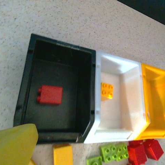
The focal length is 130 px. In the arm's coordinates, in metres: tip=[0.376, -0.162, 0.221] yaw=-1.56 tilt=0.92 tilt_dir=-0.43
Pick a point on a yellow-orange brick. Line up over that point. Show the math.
Yellow-orange brick: at (107, 91)
Where the gripper would land: (51, 128)
Error right in the picture ≈ 0.104 m
Error up in the picture ≈ 0.082 m
Picture right, in the arm's axes = (cos(yaw), sin(yaw)) = (cos(-1.56), sin(-1.56)) = (0.011, -1.000)
Picture up, in the arm's axes = (-sin(yaw), cos(yaw)) = (1.000, 0.011)
Move = error right · picture right + error up · picture up = 0.104 · (0.011, -1.000) + 0.082 · (1.000, 0.011) = (0.083, -0.103) m
Target = tip + move = (0.376, -0.162) + (0.083, -0.103) = (0.459, -0.265) m
Length of the move = √(0.083² + (-0.103)²) = 0.132 m
Lined up before moving (within 0.02 m)? 0.132 ≥ 0.02, so no
